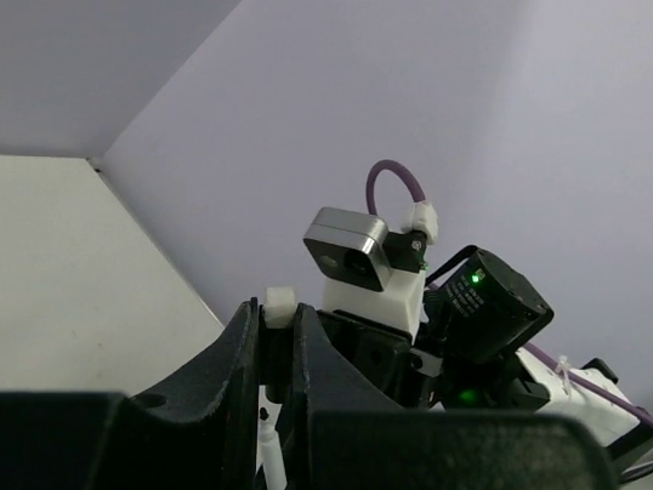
### Figure out whether pixel 625,164 or pixel 464,346 is nearer the camera.
Pixel 464,346.

### distance pixel 562,338 and pixel 338,309
(Unit: centimeters)
66.5 cm.

### what's the real distance pixel 589,130 to pixel 464,346
(Unit: centimeters)
60.4 cm.

### what's the real distance pixel 544,195 to pixel 625,164
(Unit: centimeters)
12.3 cm.

### Give the depth of pixel 170,263 relative to the camera. (Unit: centimeters)
85.8 cm.

### Which one is farther, camera-wise: pixel 589,130 or pixel 338,309?
Pixel 589,130.

